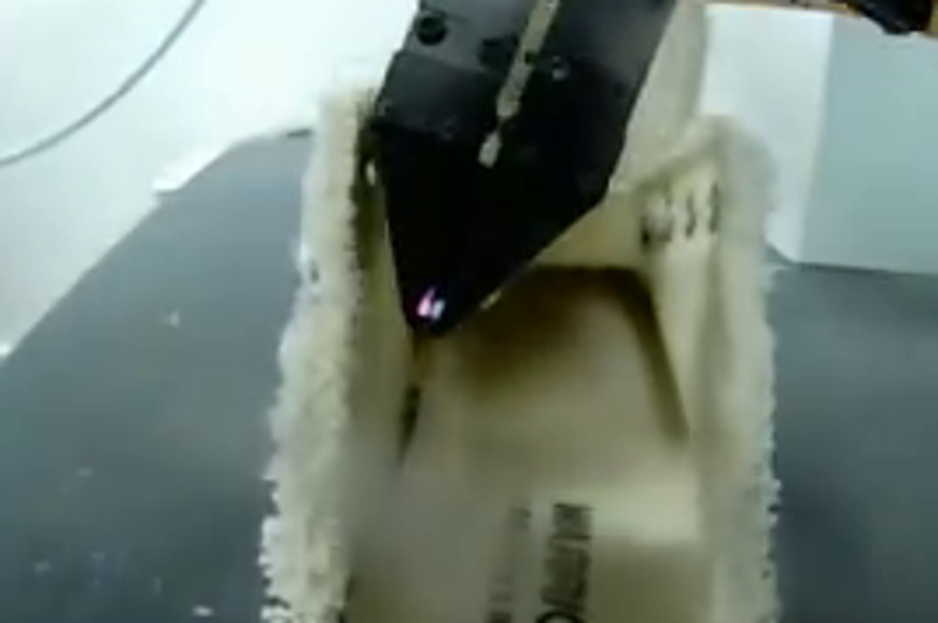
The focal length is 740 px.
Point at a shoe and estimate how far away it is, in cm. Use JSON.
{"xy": [519, 530], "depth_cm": 14.6}
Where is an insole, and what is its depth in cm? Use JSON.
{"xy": [530, 607], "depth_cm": 12.9}
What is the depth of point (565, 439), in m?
0.168
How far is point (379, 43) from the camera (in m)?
1.392
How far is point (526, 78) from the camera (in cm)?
12.3
